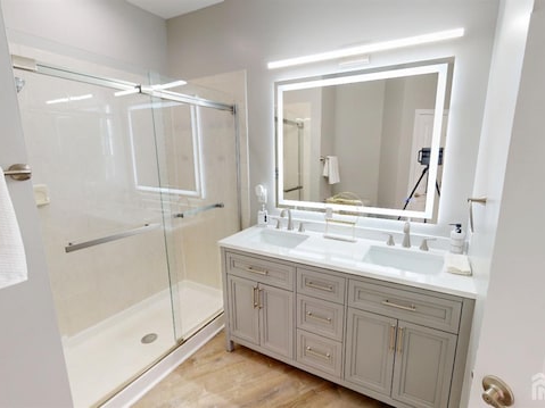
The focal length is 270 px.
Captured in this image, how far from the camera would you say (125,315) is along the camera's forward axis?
92.9 inches

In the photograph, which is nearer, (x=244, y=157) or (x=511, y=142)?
(x=511, y=142)

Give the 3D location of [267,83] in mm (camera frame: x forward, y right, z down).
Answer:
(2101, -23, -935)

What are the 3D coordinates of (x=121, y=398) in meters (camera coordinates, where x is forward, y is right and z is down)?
(1.59, -0.85, 1.11)

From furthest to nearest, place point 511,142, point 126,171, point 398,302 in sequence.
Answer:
point 126,171
point 398,302
point 511,142

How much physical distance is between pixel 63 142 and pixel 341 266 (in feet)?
6.52

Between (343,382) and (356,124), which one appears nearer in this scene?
(343,382)

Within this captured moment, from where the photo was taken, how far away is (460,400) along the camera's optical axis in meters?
1.22

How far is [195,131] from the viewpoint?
2.43m

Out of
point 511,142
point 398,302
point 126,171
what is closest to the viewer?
point 511,142

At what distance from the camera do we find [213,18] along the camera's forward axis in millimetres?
2253

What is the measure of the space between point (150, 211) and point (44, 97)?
103 centimetres

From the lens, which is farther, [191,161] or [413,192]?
[191,161]

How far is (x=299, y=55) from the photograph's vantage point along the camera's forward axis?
1.92 metres

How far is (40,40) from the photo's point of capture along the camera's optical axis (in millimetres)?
1736

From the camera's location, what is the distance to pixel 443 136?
5.16 ft

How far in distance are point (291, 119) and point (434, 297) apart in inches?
59.1

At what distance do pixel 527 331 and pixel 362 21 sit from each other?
1.84m

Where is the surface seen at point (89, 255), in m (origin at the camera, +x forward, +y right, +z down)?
(2.12, -1.36, 0.38)

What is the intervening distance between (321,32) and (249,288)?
1.79 metres

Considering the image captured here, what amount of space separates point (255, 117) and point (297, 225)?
0.94 m

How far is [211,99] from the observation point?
2.33 metres

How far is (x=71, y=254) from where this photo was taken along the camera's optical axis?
2.00 meters
